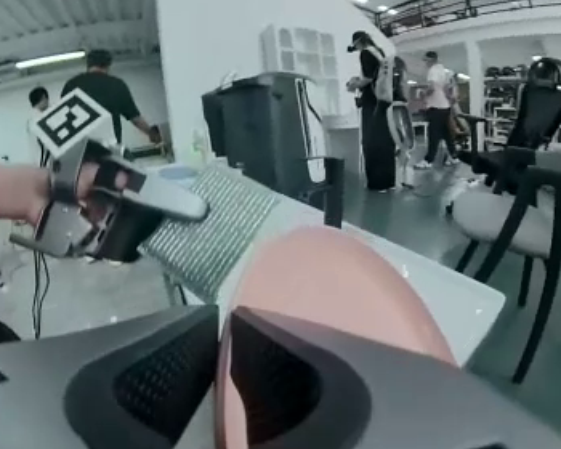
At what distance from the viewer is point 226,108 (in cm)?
153.2

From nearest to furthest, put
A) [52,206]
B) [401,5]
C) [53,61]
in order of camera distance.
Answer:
1. [52,206]
2. [53,61]
3. [401,5]

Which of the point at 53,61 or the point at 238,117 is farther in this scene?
the point at 53,61

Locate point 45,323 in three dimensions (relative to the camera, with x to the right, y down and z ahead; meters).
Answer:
(-1.417, 0.698, 1.053)

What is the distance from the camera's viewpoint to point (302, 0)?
2.326m

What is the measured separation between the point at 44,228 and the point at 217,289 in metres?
0.173

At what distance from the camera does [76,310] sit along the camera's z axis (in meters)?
1.202

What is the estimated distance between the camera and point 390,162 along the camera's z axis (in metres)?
2.358

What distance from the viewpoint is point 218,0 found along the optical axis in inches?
71.02

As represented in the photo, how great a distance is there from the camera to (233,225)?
21.8 centimetres

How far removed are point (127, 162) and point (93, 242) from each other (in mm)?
96

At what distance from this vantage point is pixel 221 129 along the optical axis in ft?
5.456

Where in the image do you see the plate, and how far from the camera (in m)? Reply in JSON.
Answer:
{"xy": [345, 286], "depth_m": 0.172}

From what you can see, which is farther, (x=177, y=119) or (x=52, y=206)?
(x=177, y=119)

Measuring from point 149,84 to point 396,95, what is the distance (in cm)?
393.7

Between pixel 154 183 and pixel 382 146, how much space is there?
2.513m

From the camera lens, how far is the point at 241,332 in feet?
0.337

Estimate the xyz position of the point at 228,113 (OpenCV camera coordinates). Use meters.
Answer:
(-0.348, -0.780, 1.542)
